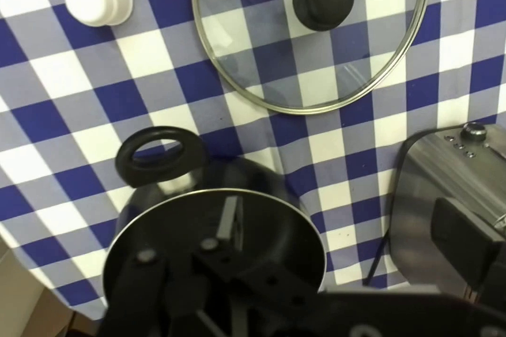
For a two-finger grasp, how wide is the pot handle at column 140, row 172? Answer: 5.7 centimetres
Work out how long the pot handle at column 140, row 172 is. Answer: 9.2 centimetres
If I drew a straight line from the lid at column 304, row 53 to the pot handle at column 140, row 172, how long would it be? Answer: 21.7 centimetres
